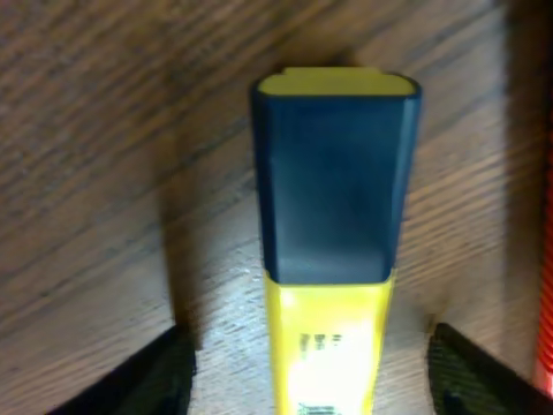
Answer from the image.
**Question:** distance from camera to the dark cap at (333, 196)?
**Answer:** 56 mm

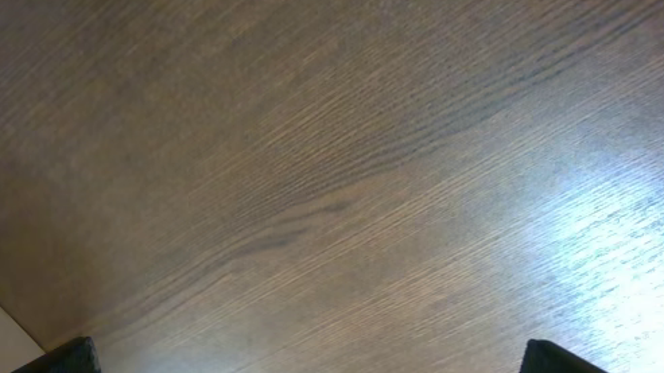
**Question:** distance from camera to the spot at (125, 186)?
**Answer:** 318 mm

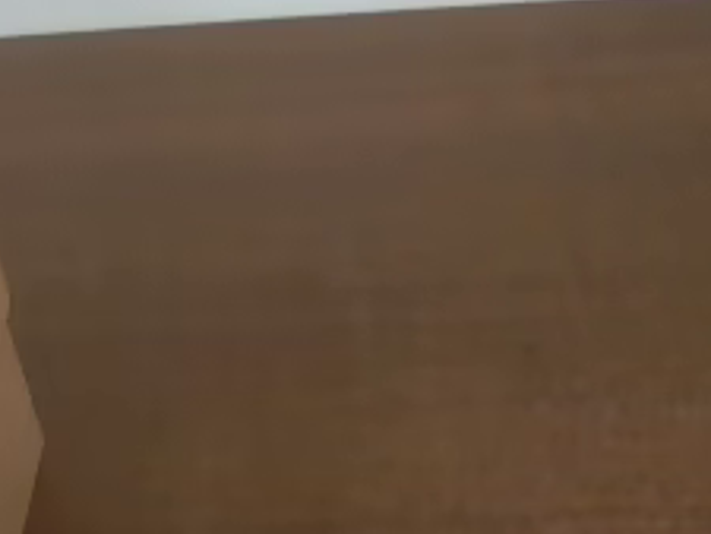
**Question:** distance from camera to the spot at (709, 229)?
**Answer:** 425 mm

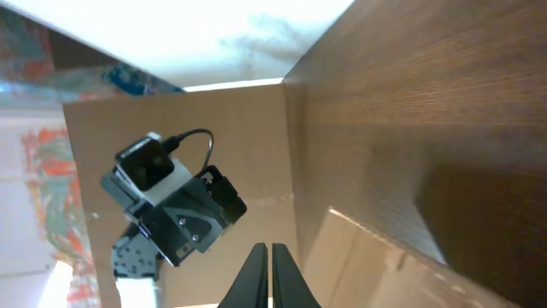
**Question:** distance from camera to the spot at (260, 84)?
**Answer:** 935 mm

